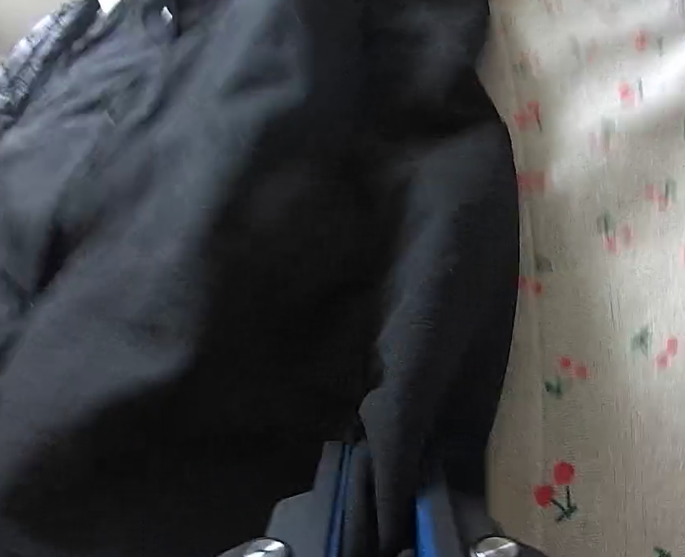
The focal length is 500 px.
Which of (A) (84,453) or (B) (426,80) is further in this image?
(B) (426,80)

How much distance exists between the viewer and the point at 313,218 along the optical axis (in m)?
0.16

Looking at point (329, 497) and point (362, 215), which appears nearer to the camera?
point (329, 497)

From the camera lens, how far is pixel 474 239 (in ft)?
0.47

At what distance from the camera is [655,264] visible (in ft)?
0.45

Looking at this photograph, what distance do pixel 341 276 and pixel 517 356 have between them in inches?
2.34

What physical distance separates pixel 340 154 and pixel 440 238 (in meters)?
0.06

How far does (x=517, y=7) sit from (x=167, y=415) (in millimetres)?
252

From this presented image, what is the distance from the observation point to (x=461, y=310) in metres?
0.13

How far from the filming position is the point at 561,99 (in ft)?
0.61

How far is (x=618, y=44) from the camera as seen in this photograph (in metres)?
0.19

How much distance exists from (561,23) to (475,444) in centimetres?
20.4

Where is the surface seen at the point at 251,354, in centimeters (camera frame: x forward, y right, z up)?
(15.0, -2.8, -2.3)

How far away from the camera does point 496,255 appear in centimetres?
14.6

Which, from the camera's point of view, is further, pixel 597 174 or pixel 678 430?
pixel 597 174

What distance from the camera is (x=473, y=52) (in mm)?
200

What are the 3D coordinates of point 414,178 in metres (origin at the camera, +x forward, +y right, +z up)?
(0.167, 0.024, 0.034)

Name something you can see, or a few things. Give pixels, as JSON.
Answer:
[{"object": "jacket", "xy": [186, 210]}]
